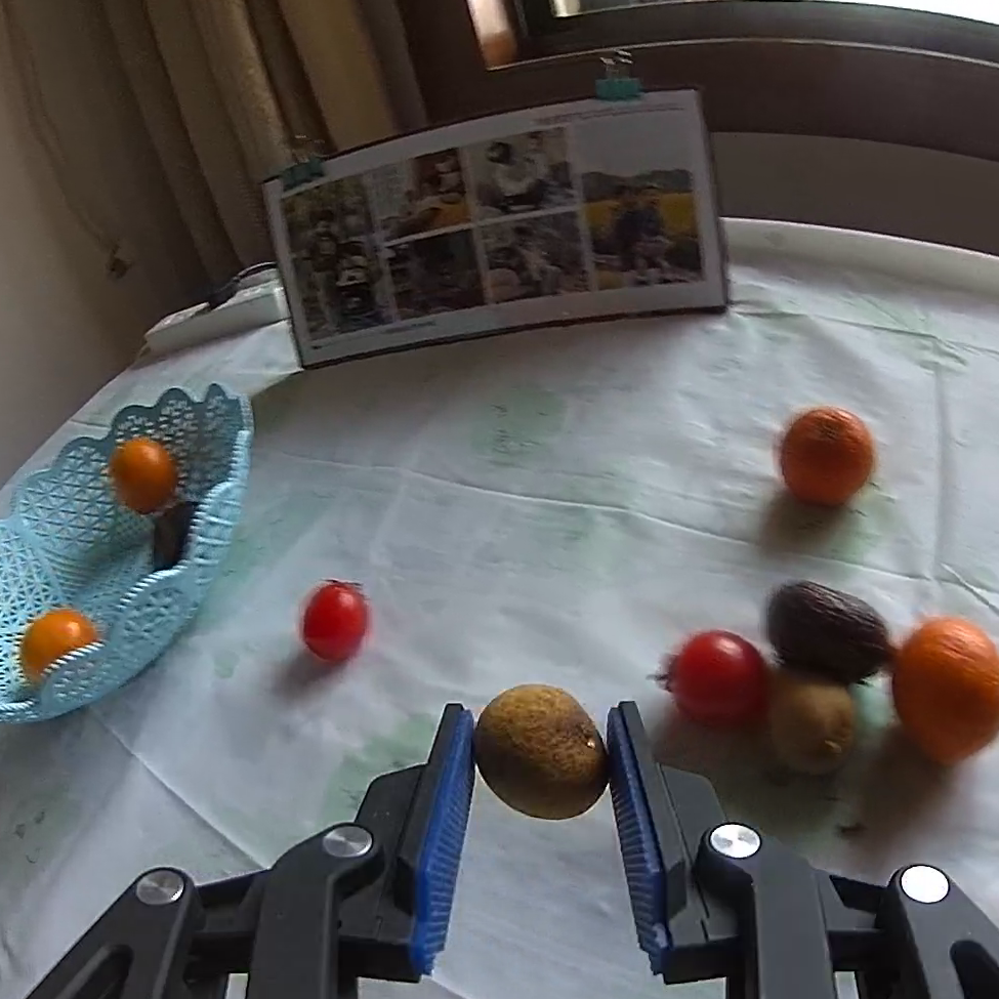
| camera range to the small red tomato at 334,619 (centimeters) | 20.9 |
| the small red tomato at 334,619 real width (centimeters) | 2.4 |
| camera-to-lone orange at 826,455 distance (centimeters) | 20.8 |
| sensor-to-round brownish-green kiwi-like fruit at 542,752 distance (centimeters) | 11.0 |
